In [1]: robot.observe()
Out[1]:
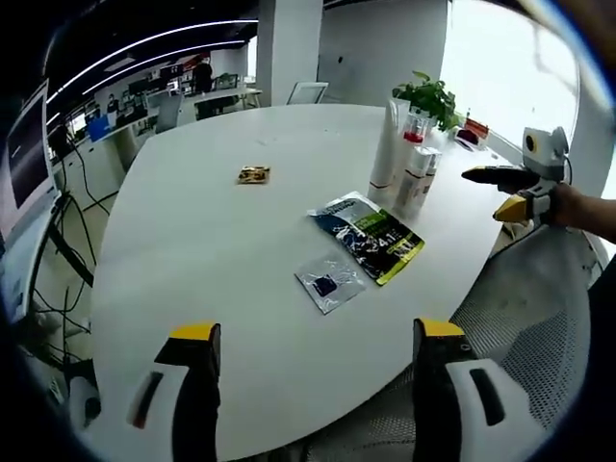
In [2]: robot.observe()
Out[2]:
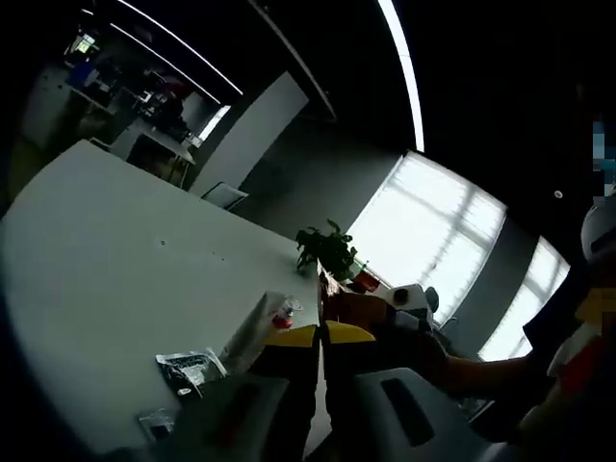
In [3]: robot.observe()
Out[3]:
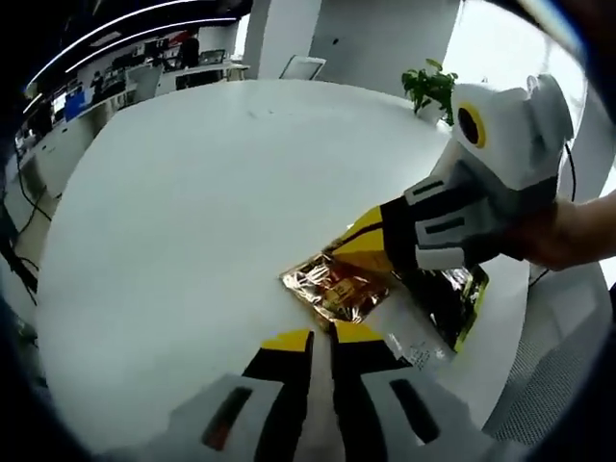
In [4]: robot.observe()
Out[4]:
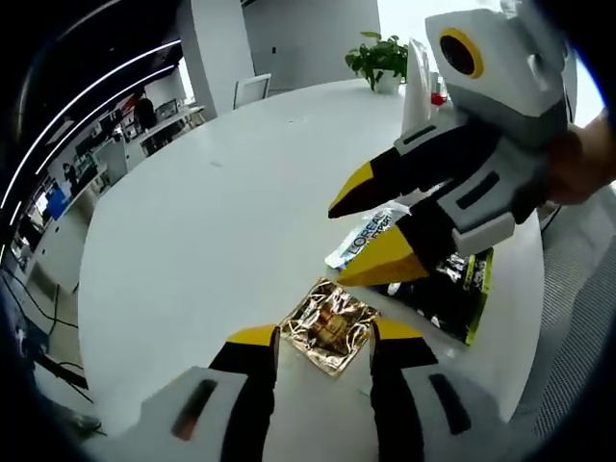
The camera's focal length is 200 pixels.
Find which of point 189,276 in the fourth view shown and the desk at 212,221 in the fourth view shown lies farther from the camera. The desk at 212,221 in the fourth view shown is the farther one.
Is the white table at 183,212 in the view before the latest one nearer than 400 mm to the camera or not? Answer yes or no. Yes
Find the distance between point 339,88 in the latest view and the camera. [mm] The camera is 943 mm from point 339,88 in the latest view.
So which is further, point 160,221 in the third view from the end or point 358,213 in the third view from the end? That would be point 358,213 in the third view from the end.
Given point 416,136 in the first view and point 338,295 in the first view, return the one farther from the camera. Farther: point 416,136 in the first view
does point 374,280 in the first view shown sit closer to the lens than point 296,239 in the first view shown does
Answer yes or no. Yes
